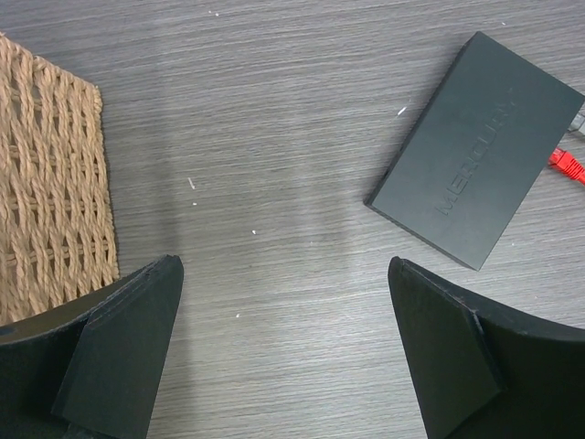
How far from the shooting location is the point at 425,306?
4.34 inches

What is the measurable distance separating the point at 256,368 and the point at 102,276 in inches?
5.75

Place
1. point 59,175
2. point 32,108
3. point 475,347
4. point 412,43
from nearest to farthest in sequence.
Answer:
point 475,347, point 32,108, point 59,175, point 412,43

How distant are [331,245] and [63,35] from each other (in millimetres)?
292

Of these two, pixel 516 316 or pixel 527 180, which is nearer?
pixel 516 316

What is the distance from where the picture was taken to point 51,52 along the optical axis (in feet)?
1.00

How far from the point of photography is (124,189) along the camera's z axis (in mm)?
306

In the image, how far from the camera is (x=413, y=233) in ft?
0.93

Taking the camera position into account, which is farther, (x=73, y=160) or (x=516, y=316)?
(x=73, y=160)

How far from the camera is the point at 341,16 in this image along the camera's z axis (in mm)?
300

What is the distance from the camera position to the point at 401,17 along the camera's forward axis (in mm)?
299

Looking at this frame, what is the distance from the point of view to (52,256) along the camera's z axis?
0.742 ft

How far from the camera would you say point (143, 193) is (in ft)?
1.00

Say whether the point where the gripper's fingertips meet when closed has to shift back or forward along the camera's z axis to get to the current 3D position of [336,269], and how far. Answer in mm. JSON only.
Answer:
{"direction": "forward", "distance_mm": 154}

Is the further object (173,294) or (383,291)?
(383,291)

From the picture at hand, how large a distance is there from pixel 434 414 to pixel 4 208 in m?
0.23

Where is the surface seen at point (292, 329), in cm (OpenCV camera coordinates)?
(-0.1, 9.2, 30.5)

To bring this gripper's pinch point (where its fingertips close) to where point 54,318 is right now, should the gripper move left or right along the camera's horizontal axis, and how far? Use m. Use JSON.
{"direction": "left", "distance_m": 0.052}

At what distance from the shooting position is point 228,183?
30.4 centimetres

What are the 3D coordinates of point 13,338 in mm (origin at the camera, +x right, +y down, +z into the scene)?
(-53, 22, 67)

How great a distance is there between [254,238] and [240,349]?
0.10 meters

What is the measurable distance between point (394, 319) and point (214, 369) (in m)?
0.16

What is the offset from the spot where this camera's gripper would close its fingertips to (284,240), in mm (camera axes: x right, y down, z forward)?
(-4, -2, 154)

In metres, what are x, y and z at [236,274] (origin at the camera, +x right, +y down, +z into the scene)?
(-0.049, 0.045, 0.305)

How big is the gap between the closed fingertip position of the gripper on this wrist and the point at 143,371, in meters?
0.07

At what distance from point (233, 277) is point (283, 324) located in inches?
2.29

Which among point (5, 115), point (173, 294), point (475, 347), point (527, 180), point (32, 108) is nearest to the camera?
point (475, 347)
